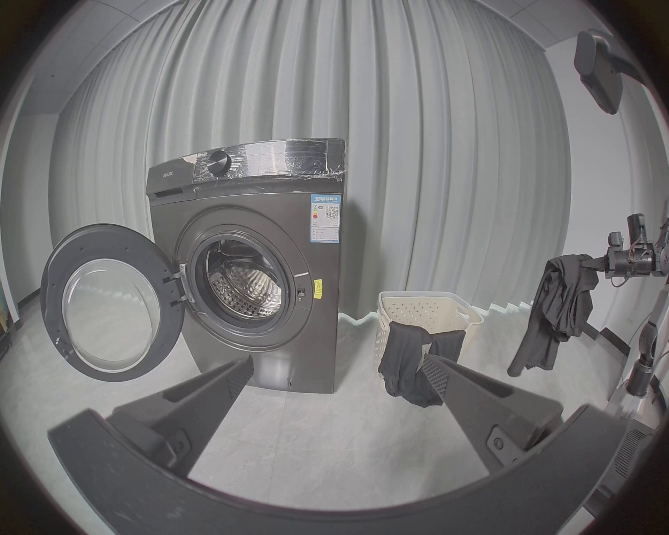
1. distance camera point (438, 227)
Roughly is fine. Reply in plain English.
Close to 37 in.
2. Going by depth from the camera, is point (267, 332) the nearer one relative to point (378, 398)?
yes
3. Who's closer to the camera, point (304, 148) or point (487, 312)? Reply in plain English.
Point (304, 148) is in front.
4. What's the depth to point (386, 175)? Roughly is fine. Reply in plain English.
Close to 36 in.
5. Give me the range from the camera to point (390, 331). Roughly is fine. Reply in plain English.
Its depth is about 21 in.
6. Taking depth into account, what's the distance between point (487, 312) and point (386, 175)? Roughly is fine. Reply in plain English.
approx 52 in
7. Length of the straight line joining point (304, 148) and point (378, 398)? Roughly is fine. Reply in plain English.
I get 34 in.
